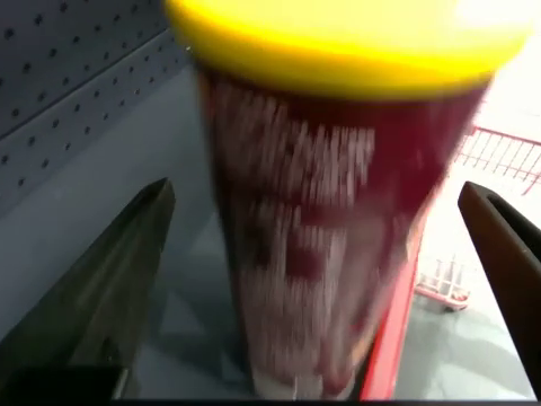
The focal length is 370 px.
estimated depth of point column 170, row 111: 16.5 inches
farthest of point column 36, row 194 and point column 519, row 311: Point column 36, row 194
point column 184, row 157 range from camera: 14.2 inches
